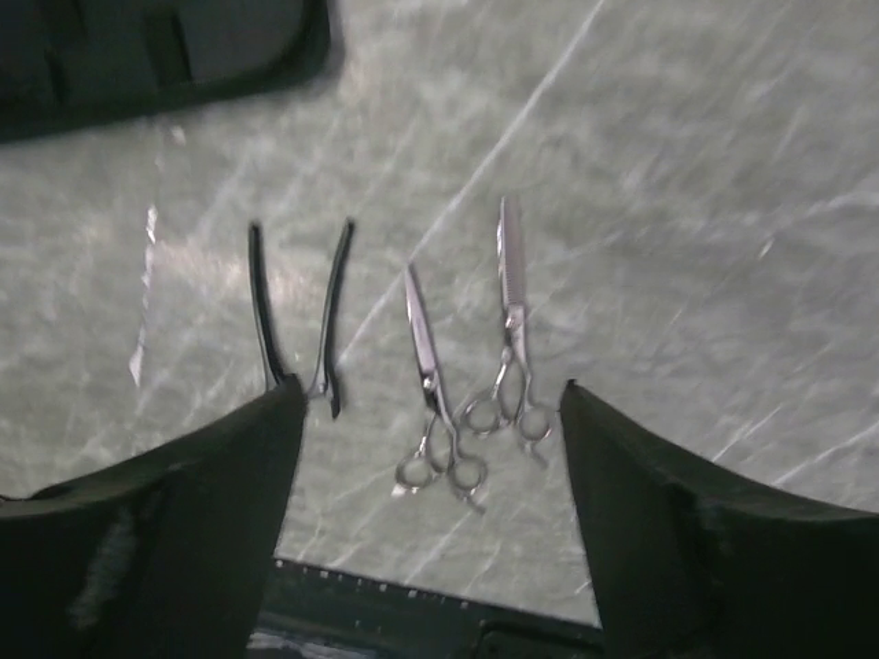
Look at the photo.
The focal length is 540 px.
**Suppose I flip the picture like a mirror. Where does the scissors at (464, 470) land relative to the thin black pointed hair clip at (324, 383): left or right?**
Left

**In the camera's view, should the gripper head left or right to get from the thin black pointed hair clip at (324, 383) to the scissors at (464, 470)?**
Right

